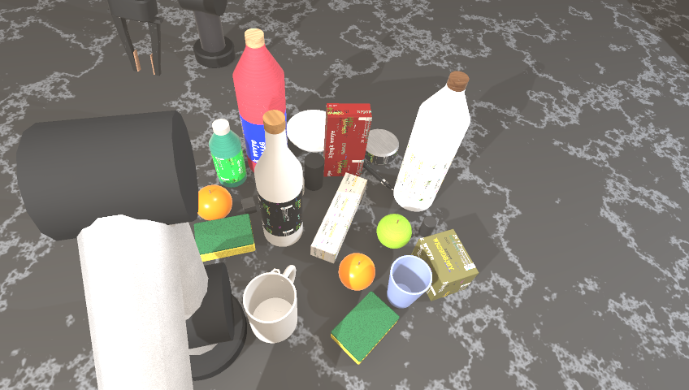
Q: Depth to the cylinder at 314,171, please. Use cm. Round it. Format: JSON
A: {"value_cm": 79}
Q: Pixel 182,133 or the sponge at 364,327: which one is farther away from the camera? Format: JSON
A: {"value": "sponge at 364,327"}
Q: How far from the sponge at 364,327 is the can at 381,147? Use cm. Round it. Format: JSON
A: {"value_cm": 40}
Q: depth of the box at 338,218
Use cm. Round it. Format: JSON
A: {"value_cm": 76}
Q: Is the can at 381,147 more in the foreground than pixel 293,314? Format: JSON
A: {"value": false}
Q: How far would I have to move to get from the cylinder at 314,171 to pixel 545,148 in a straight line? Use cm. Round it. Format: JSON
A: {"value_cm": 59}
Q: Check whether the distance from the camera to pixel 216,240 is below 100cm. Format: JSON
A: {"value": true}
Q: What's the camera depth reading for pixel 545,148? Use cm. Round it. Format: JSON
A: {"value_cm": 97}
